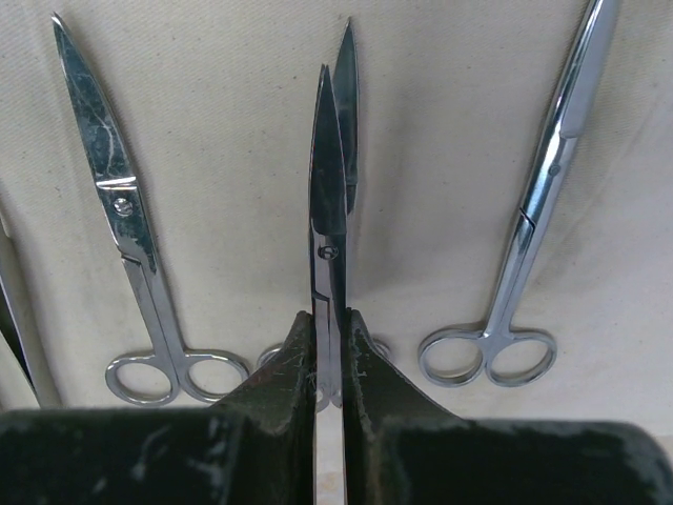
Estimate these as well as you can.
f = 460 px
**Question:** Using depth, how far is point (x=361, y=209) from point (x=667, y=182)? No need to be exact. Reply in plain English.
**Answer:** Somewhere around 4 inches.

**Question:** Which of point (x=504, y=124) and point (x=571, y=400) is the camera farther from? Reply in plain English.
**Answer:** I'd go with point (x=571, y=400).

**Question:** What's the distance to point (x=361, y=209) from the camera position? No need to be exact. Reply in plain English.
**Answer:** Maybe 5 inches.

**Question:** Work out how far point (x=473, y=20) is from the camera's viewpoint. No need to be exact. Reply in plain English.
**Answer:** The depth is 4 inches.

